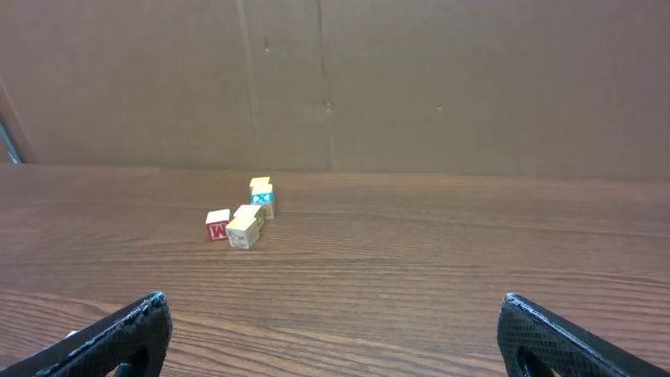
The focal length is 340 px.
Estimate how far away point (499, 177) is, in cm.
58.1
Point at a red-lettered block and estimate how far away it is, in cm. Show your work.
Pixel: (217, 220)
Edges: (218, 211), (218, 240)
Size in the image = 240 - 211 = 29 px
True size ~ 4.0 cm
Depth = focal length * true size / size in the image = 340 * 4.0 / 29 = 46.9 cm
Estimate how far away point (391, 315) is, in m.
0.327
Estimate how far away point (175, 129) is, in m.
0.710
